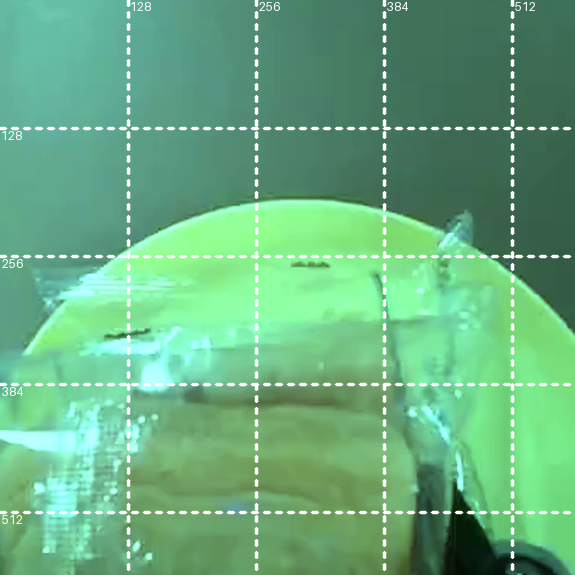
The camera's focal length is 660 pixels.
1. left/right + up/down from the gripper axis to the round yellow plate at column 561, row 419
9.2 cm to the right, 0.2 cm up.
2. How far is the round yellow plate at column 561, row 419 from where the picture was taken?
18.1 cm.
